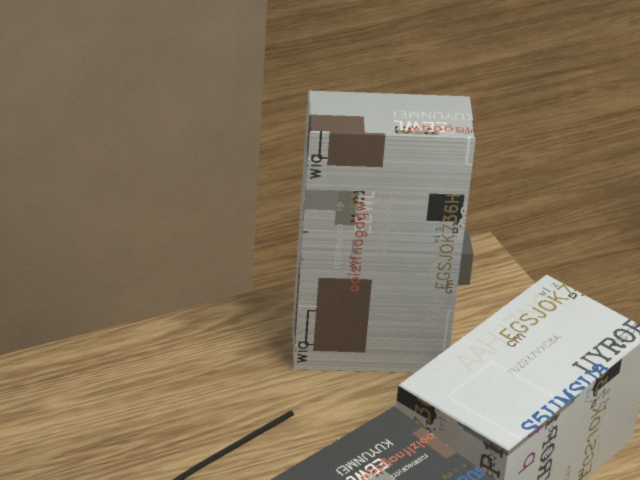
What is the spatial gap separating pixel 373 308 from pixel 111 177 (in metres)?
0.49

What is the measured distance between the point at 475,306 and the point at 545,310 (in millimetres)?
128

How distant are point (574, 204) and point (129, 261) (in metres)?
1.00

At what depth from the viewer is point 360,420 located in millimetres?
1236

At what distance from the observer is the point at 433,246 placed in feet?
3.99

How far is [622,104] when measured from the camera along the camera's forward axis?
280.9 cm

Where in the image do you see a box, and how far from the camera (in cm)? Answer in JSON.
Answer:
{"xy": [380, 229], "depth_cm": 120.8}

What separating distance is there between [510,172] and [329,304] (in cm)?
145.9

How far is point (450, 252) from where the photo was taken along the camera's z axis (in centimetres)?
121.8

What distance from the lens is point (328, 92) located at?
1199mm

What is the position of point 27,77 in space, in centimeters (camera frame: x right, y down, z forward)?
(-20.9, -11.6, 159.8)

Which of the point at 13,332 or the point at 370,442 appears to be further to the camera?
the point at 13,332

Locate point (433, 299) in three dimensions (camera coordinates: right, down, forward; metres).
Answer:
(0.063, 0.033, 1.238)

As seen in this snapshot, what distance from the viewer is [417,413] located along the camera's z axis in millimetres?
1143

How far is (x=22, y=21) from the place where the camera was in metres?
1.57

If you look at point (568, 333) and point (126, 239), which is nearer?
point (568, 333)

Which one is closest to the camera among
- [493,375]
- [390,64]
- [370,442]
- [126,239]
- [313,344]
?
[370,442]

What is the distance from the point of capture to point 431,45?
9.494 feet
